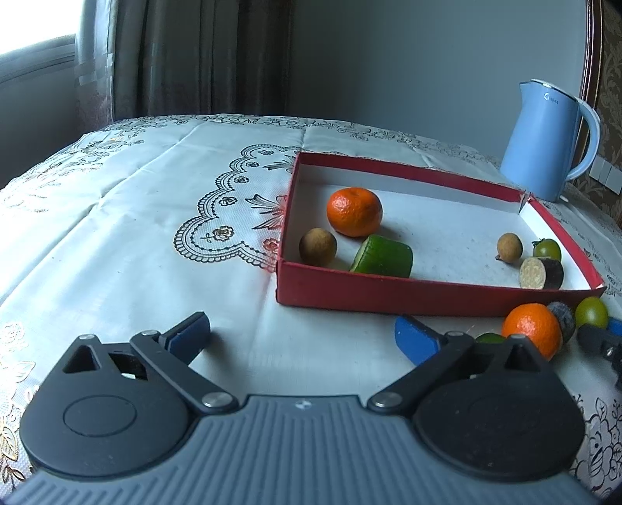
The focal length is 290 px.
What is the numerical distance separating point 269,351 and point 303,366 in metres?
0.020

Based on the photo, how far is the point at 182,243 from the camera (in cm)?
21.0

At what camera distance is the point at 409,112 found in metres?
1.036

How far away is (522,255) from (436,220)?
4.17 inches

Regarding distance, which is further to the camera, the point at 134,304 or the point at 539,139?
the point at 539,139

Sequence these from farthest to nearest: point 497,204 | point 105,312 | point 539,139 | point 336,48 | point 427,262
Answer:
point 336,48 → point 539,139 → point 497,204 → point 427,262 → point 105,312

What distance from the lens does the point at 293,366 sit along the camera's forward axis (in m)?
0.138

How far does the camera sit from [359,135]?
0.511 m

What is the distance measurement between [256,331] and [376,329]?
2.70 inches

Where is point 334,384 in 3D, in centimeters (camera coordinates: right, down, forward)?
(1.6, 6.8, 13.1)

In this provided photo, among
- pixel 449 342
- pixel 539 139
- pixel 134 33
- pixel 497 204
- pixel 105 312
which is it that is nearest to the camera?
pixel 449 342

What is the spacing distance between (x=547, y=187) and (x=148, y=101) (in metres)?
0.951

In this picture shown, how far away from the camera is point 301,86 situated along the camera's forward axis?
1.162 metres

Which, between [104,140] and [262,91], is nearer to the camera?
[104,140]

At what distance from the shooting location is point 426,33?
2.711 ft

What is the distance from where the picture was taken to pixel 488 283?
20.2 cm

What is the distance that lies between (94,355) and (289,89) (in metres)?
1.348

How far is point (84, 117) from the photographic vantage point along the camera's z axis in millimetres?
565

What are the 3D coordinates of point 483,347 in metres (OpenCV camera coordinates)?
(0.064, 0.036, 0.085)

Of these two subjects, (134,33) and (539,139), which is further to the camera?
(134,33)

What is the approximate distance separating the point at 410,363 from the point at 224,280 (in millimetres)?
124

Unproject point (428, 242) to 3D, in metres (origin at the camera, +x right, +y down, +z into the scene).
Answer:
(0.109, -0.003, 0.237)

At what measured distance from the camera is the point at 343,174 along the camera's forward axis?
0.302 m
